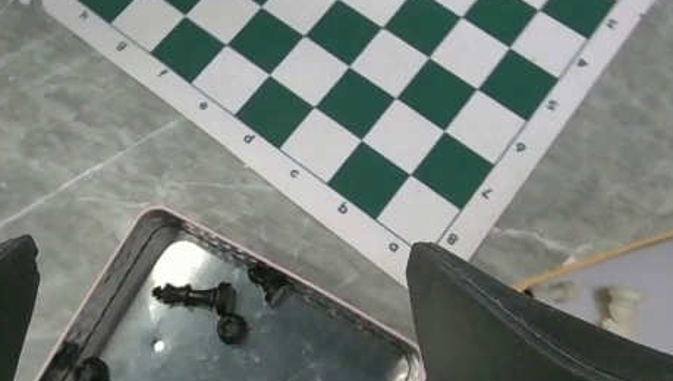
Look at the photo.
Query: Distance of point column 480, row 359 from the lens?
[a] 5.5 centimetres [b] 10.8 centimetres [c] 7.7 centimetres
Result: [b] 10.8 centimetres
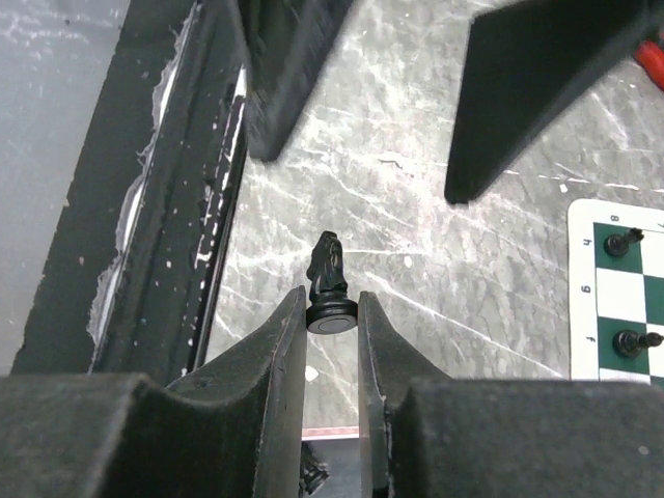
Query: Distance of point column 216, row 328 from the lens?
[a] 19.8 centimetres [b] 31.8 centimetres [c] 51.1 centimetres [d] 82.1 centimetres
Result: [b] 31.8 centimetres
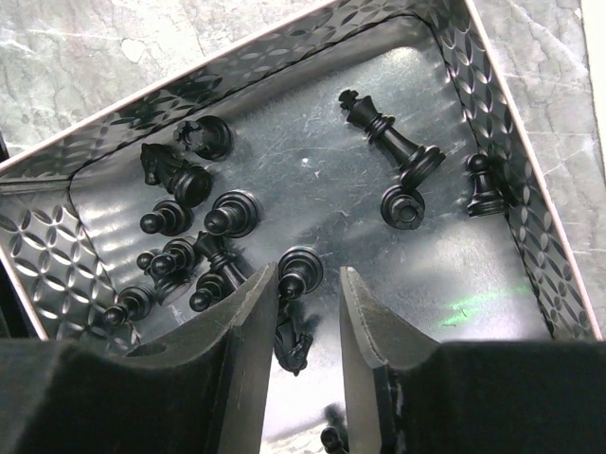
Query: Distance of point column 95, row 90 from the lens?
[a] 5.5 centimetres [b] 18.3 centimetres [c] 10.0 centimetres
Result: [b] 18.3 centimetres
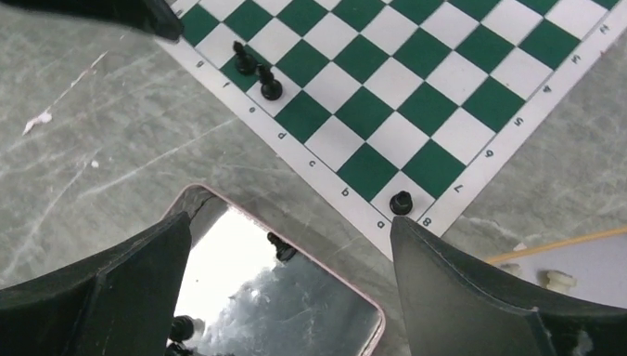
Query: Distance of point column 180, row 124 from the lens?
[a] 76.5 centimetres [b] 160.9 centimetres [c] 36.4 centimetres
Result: [c] 36.4 centimetres
